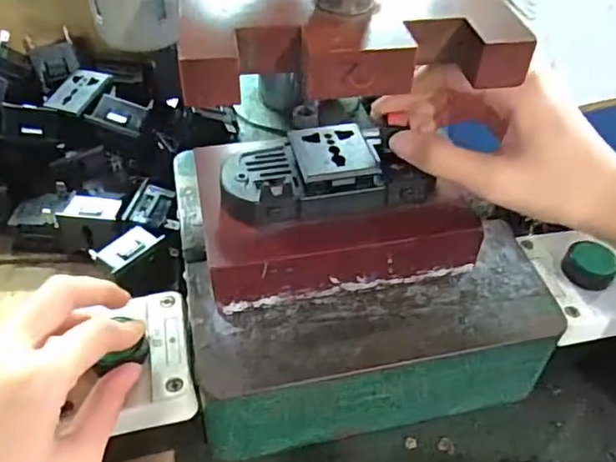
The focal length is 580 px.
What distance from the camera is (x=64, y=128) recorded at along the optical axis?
0.41m

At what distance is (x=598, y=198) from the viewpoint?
0.27 m

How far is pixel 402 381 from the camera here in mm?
295

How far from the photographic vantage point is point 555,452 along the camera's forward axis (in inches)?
12.75

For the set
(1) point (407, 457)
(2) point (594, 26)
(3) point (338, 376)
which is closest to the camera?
(3) point (338, 376)

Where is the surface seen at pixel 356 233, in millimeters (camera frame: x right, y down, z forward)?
(25, 1, 299)

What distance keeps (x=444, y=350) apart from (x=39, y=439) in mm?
184

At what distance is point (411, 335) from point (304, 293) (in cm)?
5.9

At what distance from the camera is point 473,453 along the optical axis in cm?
32.1

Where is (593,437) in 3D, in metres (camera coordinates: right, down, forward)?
(0.163, 0.118, 0.330)

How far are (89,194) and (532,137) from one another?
0.969 feet

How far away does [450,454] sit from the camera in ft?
1.05

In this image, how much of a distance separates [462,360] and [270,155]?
5.78 inches

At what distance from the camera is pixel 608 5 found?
1.262 ft

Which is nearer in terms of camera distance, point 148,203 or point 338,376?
point 338,376

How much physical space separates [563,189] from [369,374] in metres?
0.13

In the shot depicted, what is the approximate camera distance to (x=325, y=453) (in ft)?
1.05

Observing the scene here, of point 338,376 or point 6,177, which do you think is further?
point 6,177

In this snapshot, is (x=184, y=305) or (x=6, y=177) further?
(x=6, y=177)

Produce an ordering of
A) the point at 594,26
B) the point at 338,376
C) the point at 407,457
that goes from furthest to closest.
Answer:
the point at 594,26 > the point at 407,457 > the point at 338,376

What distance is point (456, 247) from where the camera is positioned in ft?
1.02

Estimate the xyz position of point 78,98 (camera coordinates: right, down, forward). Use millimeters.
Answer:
(-162, -94, 411)

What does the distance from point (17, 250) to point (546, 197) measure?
0.34m
